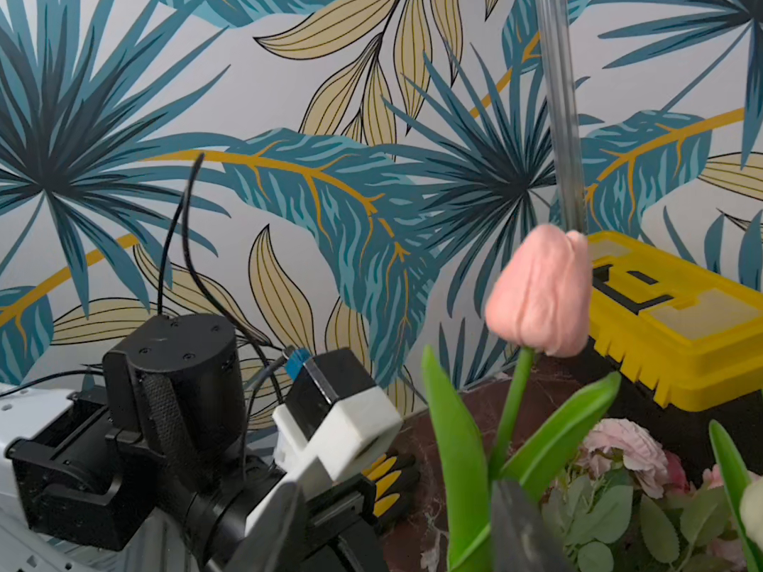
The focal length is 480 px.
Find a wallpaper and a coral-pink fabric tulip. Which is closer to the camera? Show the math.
Wallpaper: pixel (34, 3), depth ≈ 54.5 cm
Coral-pink fabric tulip: pixel (541, 297), depth ≈ 16.0 cm
Comparison: 16.0 < 54.5
Closer: coral-pink fabric tulip
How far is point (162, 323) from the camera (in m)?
0.293
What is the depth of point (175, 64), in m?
0.609
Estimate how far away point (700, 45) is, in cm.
60.3
